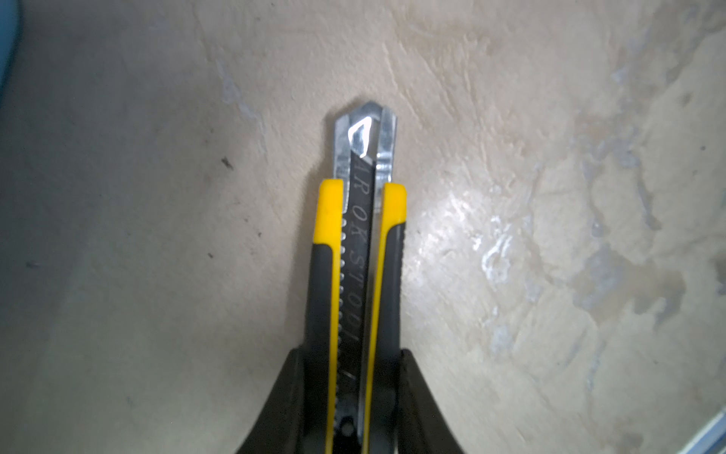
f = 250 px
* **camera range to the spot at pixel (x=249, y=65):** 8.1 centimeters
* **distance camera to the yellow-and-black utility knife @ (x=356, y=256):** 8.4 centimeters
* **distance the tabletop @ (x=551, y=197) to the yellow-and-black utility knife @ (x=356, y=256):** 7.5 centimeters
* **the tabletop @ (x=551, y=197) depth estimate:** 9.3 centimeters
